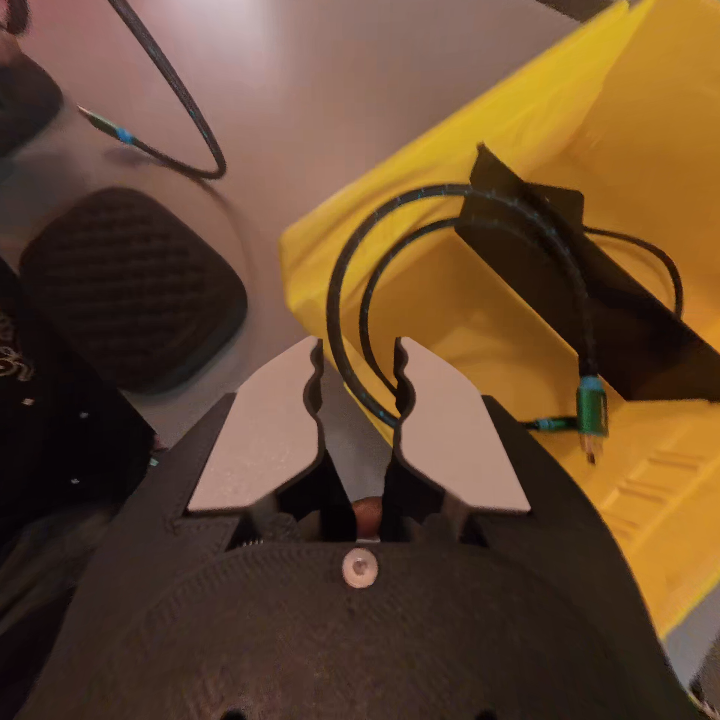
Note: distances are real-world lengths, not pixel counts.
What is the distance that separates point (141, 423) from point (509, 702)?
40.0 centimetres

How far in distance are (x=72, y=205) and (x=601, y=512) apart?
46.4 cm

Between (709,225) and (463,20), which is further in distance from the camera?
(463,20)

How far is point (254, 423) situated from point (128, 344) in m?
0.202

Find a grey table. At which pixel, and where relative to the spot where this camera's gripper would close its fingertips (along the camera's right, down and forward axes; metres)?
(311, 97), offset (-0.048, -0.255, 0.158)

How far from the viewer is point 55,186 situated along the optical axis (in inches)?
11.20

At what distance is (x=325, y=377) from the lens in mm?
233

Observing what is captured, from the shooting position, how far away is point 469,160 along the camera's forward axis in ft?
0.617

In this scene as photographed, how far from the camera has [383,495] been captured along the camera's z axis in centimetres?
20.7

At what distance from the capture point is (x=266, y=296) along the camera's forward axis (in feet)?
0.823

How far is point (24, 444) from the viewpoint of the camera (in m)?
0.270

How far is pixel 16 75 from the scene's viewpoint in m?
0.296

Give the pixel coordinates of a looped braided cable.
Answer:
(334, 297)

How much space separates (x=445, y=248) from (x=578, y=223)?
0.102 m

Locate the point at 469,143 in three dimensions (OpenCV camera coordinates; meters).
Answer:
(0.064, -0.127, 0.177)

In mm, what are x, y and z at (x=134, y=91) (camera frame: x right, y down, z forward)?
(-233, -277, 311)

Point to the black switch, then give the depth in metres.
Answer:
(608, 308), 0.180 metres

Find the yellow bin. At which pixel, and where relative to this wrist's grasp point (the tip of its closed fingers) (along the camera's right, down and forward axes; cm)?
(506, 128), offset (9.3, -13.8, 4.6)

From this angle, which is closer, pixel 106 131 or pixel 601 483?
pixel 601 483

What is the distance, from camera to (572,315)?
20.6 centimetres

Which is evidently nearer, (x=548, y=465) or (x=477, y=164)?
(x=548, y=465)
